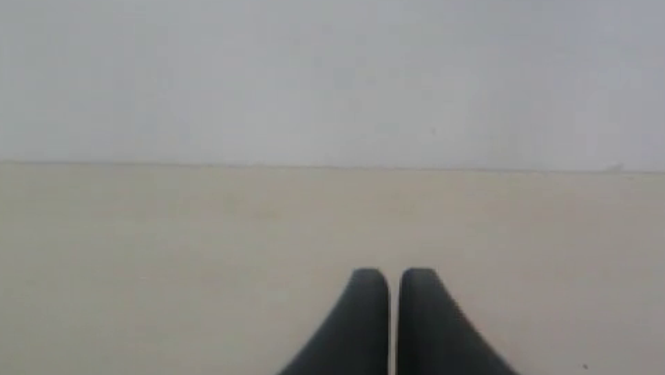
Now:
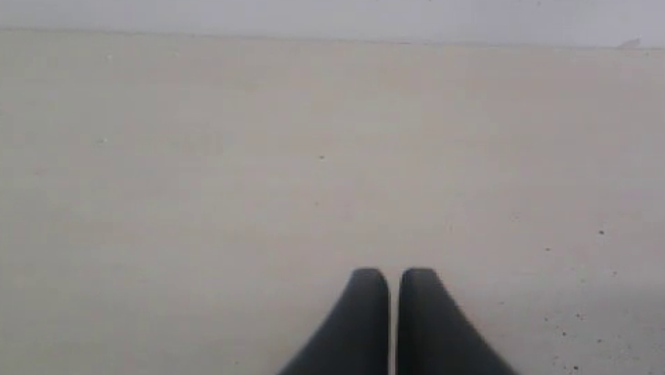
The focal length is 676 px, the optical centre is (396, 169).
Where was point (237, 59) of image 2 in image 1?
[269, 192]
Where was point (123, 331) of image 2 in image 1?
out of view
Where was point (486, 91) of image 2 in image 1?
[493, 221]
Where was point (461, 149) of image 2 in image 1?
[471, 283]
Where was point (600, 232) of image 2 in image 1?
[595, 368]
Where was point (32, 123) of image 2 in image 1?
[92, 262]
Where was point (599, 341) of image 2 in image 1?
out of view
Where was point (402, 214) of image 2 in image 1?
hidden
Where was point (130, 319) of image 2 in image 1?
out of view
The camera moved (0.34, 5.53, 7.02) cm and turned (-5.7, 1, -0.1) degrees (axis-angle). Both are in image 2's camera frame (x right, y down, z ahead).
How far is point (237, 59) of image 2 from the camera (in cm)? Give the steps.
In image 1: (269, 192)
Lens distortion: small
With the camera's turn undone = (269, 192) rotated by (5.7, -1, 0.1) degrees = (257, 124)
Shift in y = 124 − 59 = 65 px
Pixels from centre = 124 − 169 = -45 px
Depth = (focal length × move down − pixels from centre × move ahead) ÷ shift = (676 × 5.53 − (-45) × 7.02) ÷ 65 = (3738.28 − (-315.9)) ÷ 65 = 4054.18 ÷ 65 = 62.4 cm
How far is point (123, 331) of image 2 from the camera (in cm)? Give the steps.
In image 1: out of view, so can't triangulate
Depth ≈ 35.2 cm
